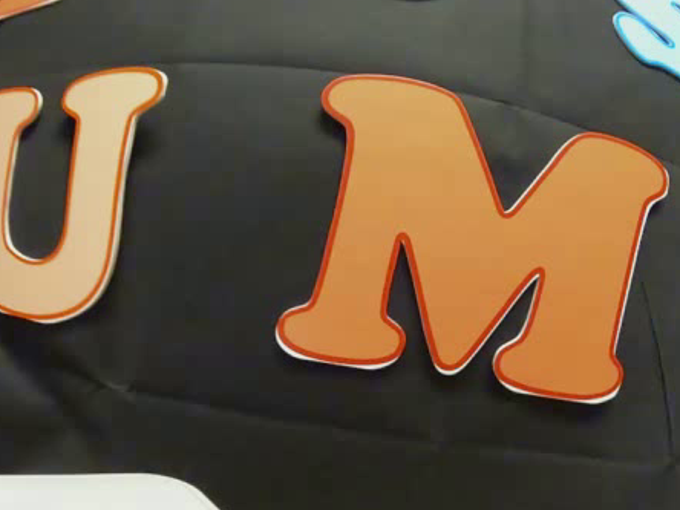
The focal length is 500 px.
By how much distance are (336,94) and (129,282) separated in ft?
1.00

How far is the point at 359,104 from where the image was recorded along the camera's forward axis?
47.8cm

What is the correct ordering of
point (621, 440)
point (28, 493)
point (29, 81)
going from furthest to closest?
1. point (29, 81)
2. point (621, 440)
3. point (28, 493)

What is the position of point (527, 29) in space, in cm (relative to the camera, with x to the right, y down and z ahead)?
(21.5, -31.8, 49.7)

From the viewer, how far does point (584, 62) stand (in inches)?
19.34

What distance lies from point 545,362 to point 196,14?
1.943ft

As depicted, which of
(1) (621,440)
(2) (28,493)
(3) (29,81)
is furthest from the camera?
(3) (29,81)

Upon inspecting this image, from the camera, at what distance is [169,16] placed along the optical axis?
0.51 m

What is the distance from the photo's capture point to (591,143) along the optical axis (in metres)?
0.47

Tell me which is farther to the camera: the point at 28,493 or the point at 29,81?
the point at 29,81

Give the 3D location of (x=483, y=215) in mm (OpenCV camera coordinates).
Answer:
(137, -48, 463)

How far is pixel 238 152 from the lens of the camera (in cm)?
48.4

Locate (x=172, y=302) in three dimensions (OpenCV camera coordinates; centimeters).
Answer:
(-17.1, 5.0, 47.8)

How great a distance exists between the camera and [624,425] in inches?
18.02

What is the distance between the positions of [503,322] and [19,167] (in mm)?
585

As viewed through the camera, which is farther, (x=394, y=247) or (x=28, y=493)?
(x=394, y=247)

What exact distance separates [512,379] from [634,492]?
0.856ft

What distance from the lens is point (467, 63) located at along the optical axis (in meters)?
0.49

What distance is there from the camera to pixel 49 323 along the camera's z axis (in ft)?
1.60

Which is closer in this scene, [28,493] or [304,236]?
[28,493]

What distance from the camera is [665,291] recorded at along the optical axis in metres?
0.46

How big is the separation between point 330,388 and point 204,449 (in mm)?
164

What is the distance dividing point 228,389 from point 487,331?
0.886 feet
